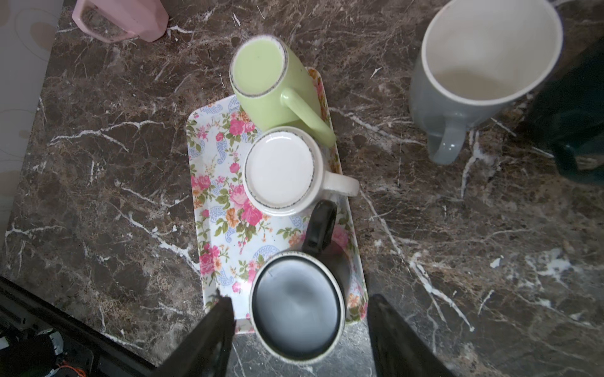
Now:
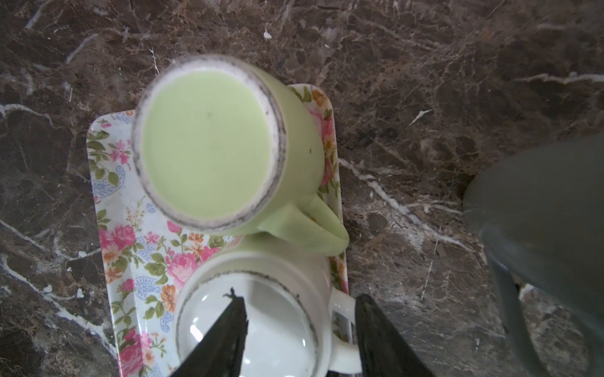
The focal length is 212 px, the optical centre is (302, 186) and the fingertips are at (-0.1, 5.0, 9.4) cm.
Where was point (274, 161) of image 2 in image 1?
[283, 63]
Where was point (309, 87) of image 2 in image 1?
[307, 68]
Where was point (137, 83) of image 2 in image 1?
[212, 93]
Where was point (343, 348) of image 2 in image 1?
[334, 175]
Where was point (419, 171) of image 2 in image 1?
[381, 103]
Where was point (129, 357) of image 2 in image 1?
[206, 261]
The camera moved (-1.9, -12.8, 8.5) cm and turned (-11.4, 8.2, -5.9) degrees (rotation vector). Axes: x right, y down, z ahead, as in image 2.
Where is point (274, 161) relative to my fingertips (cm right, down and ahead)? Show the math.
Match in image 1: (283, 63)
Lens distortion: small, but non-square pixels can throw off triangulation
Depth by eye ≈ 7.1 cm
Right of the camera = (x − centre x) × depth ÷ focal length = (274 − 302) × 7.1 ÷ 212 = -0.9 cm
Down from the camera = (y − centre y) × depth ÷ focal length = (161 − 186) × 7.1 ÷ 212 = -0.8 cm
From the fingertips = (right, down, depth) − fingertips = (-0.9, -0.8, 7.1) − (-0.1, 5.0, 9.4) = (-0.8, -5.8, -2.3) cm
Between the fingers? no
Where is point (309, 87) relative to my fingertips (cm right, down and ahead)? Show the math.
Match in image 1: (307, 68)
Lens distortion: small, but non-square pixels can throw off triangulation
Depth by eye ≈ 15.6 cm
Right of the camera ≈ 0.6 cm
Down from the camera ≈ -6.9 cm
From the fingertips = (right, down, depth) − fingertips = (0.6, -6.9, 15.6) − (-0.1, 5.0, 9.4) = (0.7, -11.9, 6.2) cm
Between the fingers? no
